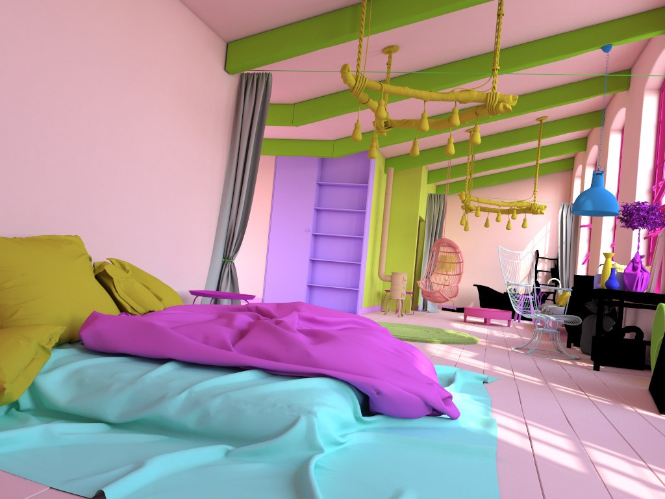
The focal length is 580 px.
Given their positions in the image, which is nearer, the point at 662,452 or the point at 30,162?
the point at 662,452

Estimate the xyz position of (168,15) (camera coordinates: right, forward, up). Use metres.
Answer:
(-1.37, 4.80, 2.00)

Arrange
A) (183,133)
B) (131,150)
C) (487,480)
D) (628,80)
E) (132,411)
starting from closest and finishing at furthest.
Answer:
(487,480) → (132,411) → (131,150) → (183,133) → (628,80)

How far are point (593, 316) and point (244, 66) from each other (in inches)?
201

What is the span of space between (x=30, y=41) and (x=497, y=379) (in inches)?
159

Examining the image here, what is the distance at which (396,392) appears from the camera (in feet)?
8.92

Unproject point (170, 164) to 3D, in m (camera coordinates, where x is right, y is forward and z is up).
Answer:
(-1.41, 5.01, 0.80)

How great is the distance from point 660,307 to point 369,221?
5.84 m

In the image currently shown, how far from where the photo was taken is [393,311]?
40.3ft

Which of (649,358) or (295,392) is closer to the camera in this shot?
(295,392)

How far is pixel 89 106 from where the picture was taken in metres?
3.98

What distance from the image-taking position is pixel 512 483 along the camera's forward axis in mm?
2210

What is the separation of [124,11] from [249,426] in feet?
11.1

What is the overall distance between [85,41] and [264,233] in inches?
276

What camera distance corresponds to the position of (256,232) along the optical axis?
10.9 metres

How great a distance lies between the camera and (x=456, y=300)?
49.7ft

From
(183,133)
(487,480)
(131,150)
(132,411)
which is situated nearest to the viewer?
(487,480)

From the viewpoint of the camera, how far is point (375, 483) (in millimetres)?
2067

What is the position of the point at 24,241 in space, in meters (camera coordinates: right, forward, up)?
(-1.68, 3.14, 0.08)

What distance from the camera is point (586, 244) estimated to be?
12.3 m

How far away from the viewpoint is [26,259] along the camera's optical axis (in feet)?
9.81

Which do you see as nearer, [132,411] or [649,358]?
[132,411]

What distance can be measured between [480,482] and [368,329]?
1.62 meters
